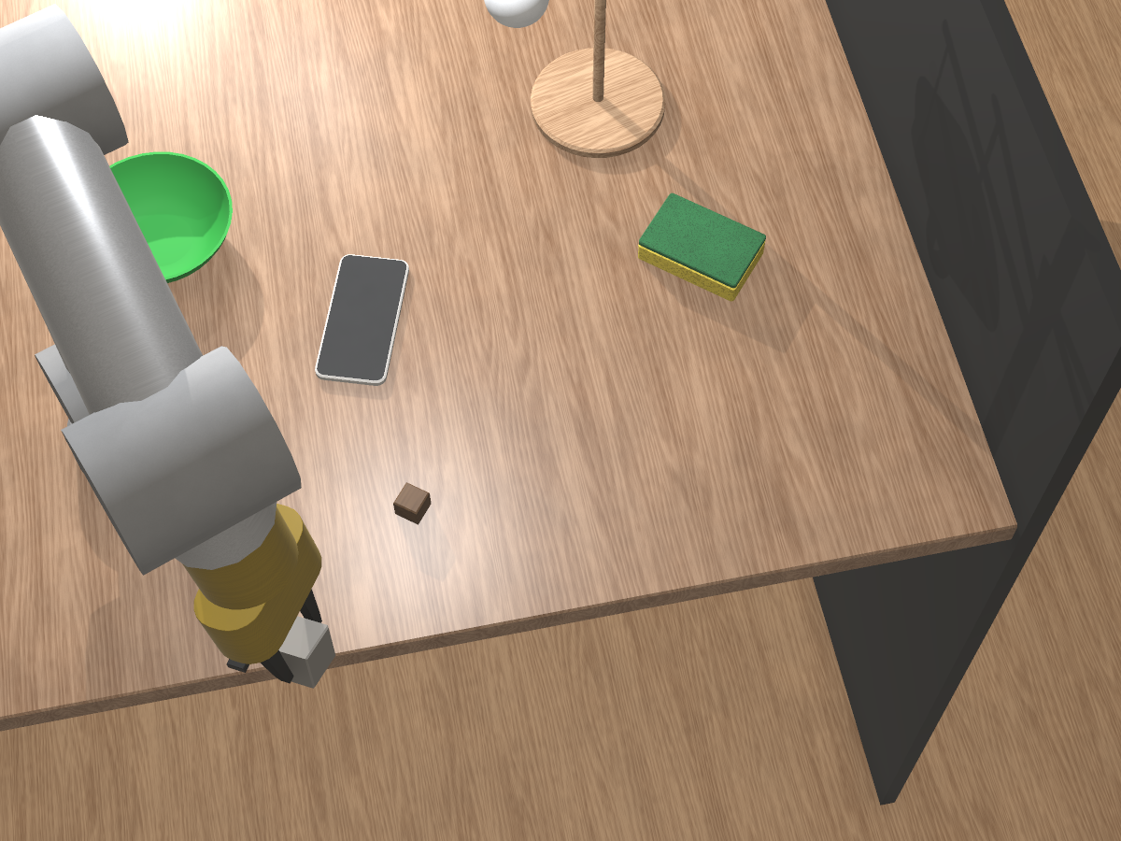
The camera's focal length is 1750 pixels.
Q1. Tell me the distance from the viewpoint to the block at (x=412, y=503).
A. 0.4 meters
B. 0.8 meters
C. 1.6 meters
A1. C. 1.6 meters

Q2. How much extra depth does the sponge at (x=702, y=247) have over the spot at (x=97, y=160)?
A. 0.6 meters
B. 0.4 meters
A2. A. 0.6 meters

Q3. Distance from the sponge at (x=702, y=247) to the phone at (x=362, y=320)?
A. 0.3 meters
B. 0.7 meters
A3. A. 0.3 meters

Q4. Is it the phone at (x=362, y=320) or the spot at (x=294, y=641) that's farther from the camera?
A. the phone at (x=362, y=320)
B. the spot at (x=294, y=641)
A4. A. the phone at (x=362, y=320)

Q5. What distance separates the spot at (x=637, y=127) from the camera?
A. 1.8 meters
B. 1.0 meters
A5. A. 1.8 meters

